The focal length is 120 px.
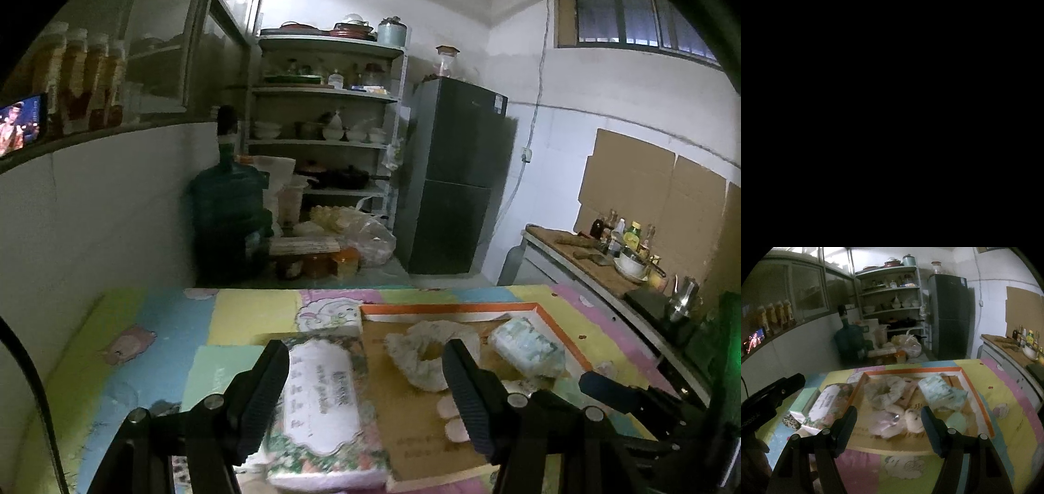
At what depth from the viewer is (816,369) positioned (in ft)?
2.218

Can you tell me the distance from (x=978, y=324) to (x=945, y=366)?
179.8cm

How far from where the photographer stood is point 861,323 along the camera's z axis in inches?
45.67

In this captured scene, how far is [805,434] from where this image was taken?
185mm

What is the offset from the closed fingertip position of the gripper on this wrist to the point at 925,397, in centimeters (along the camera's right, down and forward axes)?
(6.8, 0.4, 8.9)

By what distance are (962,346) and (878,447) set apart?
2163 mm

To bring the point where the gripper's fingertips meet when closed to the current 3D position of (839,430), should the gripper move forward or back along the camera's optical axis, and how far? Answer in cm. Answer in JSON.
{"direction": "back", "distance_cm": 5.5}

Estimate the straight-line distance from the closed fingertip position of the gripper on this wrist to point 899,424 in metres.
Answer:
0.080

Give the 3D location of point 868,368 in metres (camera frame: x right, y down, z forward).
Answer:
(-0.082, -0.031, 0.433)

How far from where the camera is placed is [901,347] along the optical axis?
1009 millimetres

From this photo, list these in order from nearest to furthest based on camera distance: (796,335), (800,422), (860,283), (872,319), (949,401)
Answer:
(949,401) < (800,422) < (796,335) < (872,319) < (860,283)

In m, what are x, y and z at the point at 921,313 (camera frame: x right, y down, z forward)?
(0.473, -0.973, 1.571)

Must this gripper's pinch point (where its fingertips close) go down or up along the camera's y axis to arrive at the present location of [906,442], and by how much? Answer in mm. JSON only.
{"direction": "down", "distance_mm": 83}

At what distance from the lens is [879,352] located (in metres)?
0.971

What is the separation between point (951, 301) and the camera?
4.239 ft

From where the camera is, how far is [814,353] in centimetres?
66.1

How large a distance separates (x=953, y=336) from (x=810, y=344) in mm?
1916

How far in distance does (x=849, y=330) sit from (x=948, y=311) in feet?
4.730

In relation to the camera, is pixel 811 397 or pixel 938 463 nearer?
pixel 938 463

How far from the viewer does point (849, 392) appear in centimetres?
26.5

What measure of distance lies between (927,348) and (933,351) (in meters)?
0.176

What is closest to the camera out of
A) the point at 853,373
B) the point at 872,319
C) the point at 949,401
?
the point at 949,401

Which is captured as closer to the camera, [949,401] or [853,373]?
[949,401]

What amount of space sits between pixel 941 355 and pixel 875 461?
6.450 ft

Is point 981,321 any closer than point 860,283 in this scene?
Yes

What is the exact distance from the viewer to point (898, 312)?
1827 mm

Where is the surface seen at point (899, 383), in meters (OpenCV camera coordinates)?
(0.022, 0.015, 0.266)
